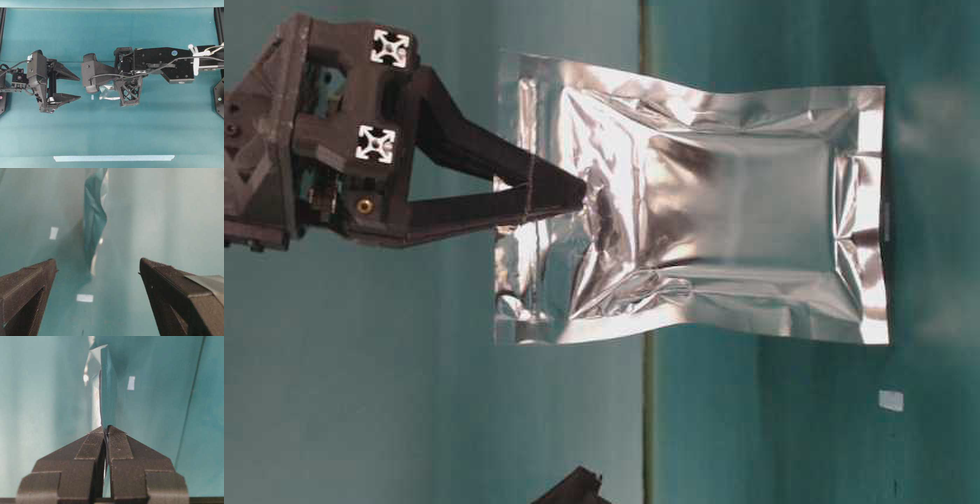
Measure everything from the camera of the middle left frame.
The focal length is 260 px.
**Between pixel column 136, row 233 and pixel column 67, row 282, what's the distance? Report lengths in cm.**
11.0 cm.

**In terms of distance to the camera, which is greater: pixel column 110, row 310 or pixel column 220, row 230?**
Pixel column 220, row 230.

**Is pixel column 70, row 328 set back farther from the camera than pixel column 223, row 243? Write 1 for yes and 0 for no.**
0

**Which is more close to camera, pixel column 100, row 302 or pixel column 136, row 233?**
Pixel column 100, row 302.

